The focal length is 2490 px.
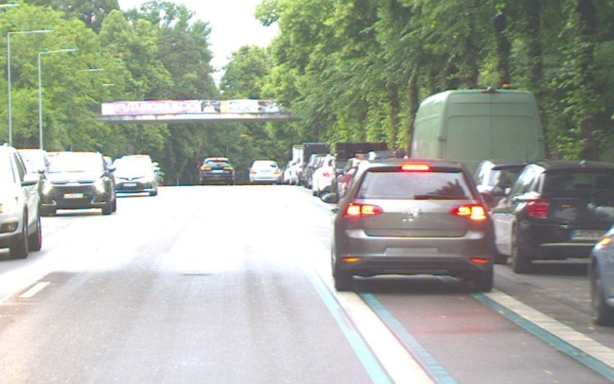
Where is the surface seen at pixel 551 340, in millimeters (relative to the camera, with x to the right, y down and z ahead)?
(1962, 1188, 20084)

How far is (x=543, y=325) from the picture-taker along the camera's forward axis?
22.1m

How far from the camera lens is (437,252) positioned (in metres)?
26.5

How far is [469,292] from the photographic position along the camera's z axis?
2683 cm

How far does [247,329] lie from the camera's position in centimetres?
2113

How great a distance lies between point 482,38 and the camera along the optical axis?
70419mm

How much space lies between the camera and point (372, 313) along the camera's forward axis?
2348 cm

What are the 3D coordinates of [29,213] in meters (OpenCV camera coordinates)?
(-4.01, 0.31, 35.75)

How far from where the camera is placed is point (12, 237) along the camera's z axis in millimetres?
35622

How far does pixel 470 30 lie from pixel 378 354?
167 feet

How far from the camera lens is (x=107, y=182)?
64.4 metres

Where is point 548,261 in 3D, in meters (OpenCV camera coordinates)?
(3.05, 0.88, 31.63)

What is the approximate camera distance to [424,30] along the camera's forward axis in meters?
79.1
